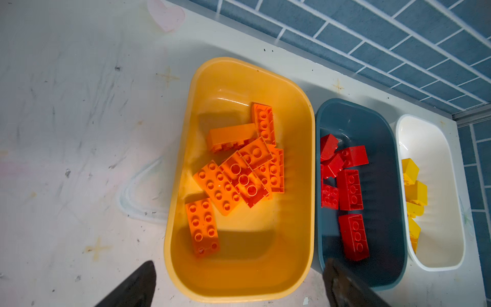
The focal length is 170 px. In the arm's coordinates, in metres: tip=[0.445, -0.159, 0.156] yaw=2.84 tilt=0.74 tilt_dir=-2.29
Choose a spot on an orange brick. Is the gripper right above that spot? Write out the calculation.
Orange brick: pixel (202, 221)
Going straight down, the gripper lands at: (200, 230)
Gap right in the picture ≈ 0.001 m
Gap up in the picture ≈ 0.011 m
Picture right, in the arm's axes = (cos(yaw), sin(yaw)) = (cos(2.84), sin(2.84)) = (-0.955, 0.297)
Picture up, in the arm's axes = (-sin(yaw), cos(yaw)) = (-0.297, -0.955)
Move = gap right × picture right + gap up × picture up = 0.001 × (-0.955, 0.297) + 0.011 × (-0.297, -0.955) = (-0.004, -0.010) m
Target = tip + move = (0.445, -0.159) + (-0.004, -0.010) = (0.441, -0.169) m
Length of the move = √((-0.004)² + (-0.010)²) = 0.011 m
Lined up (within 0.02 m)? 0.011 < 0.02, so yes
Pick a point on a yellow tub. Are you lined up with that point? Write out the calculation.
Yellow tub: pixel (258, 269)
Going straight down, the gripper lands at: (200, 230)
Gap right in the picture ≈ 0.075 m
Gap up in the picture ≈ -0.048 m
Picture right, in the arm's axes = (cos(yaw), sin(yaw)) = (cos(2.84), sin(2.84)) = (-0.955, 0.297)
Picture up, in the arm's axes = (-sin(yaw), cos(yaw)) = (-0.297, -0.955)
Move = gap right × picture right + gap up × picture up = 0.075 × (-0.955, 0.297) + (-0.048) × (-0.297, -0.955) = (-0.057, 0.068) m
Target = tip + move = (0.445, -0.159) + (-0.057, 0.068) = (0.388, -0.091) m
Length of the move = √((-0.057)² + 0.068²) = 0.089 m
Lined up (within 0.02 m)? 0.089 ≥ 0.02, so no
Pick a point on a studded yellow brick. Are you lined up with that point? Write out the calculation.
Studded yellow brick: pixel (410, 167)
Going straight down, the gripper lands at: (200, 230)
Gap right in the picture ≈ 0.405 m
Gap up in the picture ≈ 0.093 m
Picture right, in the arm's axes = (cos(yaw), sin(yaw)) = (cos(2.84), sin(2.84)) = (-0.955, 0.297)
Picture up, in the arm's axes = (-sin(yaw), cos(yaw)) = (-0.297, -0.955)
Move = gap right × picture right + gap up × picture up = 0.405 × (-0.955, 0.297) + 0.093 × (-0.297, -0.955) = (-0.414, 0.031) m
Target = tip + move = (0.445, -0.159) + (-0.414, 0.031) = (0.031, -0.128) m
Length of the move = √((-0.414)² + 0.031²) = 0.415 m
Lined up (within 0.02 m)? 0.415 ≥ 0.02, so no
